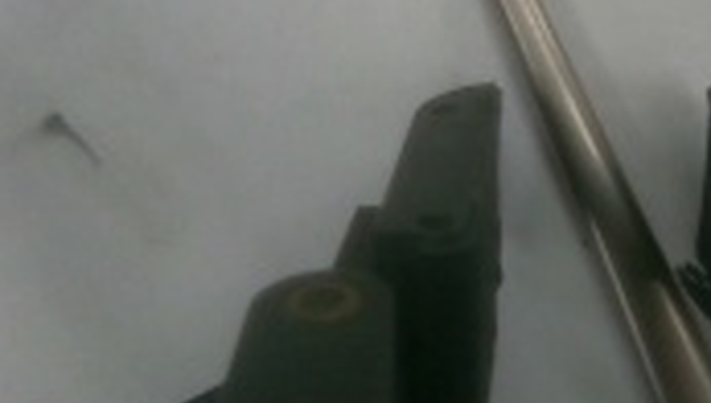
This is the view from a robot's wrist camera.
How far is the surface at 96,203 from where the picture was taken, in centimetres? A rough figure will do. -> 13 cm.
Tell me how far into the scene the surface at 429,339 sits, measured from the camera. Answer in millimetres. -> 74 mm.
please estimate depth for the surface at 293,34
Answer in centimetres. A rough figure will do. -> 12 cm.
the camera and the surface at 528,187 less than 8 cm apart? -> No.
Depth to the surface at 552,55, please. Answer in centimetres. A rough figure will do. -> 11 cm.
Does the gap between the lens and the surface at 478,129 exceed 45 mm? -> Yes.
